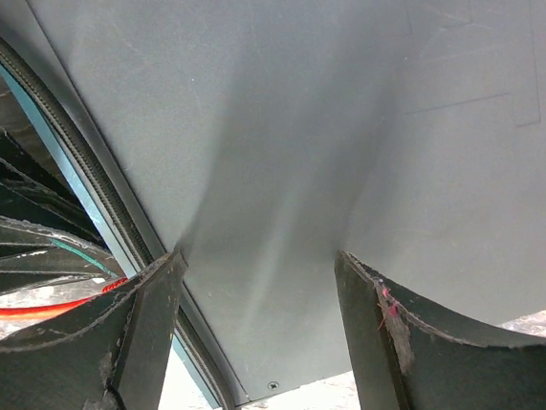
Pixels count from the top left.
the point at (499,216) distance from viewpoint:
0.16 meters.
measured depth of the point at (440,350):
0.06 meters.
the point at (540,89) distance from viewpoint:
0.15 meters.
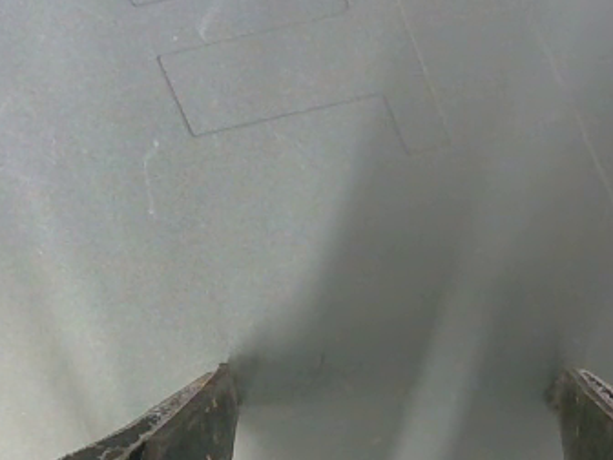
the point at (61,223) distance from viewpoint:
0.16 meters.
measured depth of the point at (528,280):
0.15 meters.
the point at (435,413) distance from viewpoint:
0.15 meters.
